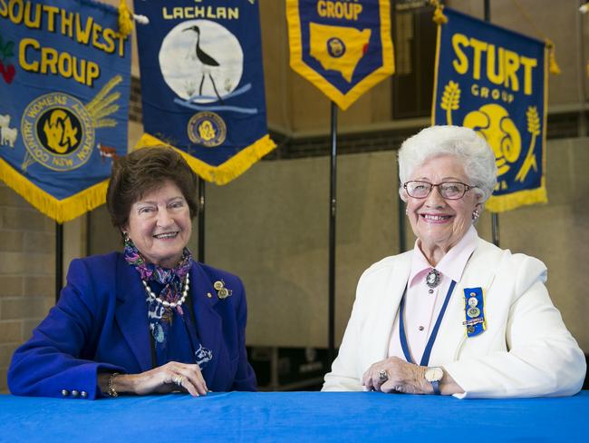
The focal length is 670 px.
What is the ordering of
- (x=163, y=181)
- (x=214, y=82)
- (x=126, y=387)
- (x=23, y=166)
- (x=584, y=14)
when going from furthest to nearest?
(x=584, y=14) > (x=214, y=82) > (x=23, y=166) > (x=163, y=181) > (x=126, y=387)

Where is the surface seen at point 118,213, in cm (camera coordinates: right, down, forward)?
(-52, -2, 198)

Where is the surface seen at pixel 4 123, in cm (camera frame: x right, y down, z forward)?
(-124, -42, 290)

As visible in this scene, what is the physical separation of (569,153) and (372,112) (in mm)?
3399

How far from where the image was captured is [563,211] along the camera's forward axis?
5.11m

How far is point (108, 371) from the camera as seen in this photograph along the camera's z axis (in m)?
1.66

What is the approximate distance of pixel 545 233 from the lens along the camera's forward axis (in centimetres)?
512

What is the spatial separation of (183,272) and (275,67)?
6.51 meters

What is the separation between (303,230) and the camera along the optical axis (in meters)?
5.82

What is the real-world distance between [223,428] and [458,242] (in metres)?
0.94

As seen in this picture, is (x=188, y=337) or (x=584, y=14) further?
(x=584, y=14)

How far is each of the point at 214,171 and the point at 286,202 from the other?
231 centimetres

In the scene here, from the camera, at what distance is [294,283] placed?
5.75m

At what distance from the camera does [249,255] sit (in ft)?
19.3

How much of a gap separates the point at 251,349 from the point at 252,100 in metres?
3.38

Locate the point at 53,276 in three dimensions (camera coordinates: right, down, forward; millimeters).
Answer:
(-1457, 331, 4070)

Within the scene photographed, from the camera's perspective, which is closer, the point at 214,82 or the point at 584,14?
the point at 214,82

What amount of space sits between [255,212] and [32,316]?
241cm

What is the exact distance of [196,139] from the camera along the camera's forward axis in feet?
11.7

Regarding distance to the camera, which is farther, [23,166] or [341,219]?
[341,219]

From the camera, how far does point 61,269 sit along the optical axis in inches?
126

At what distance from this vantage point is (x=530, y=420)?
4.11 feet

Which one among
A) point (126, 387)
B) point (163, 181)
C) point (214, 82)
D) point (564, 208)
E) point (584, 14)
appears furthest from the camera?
point (584, 14)
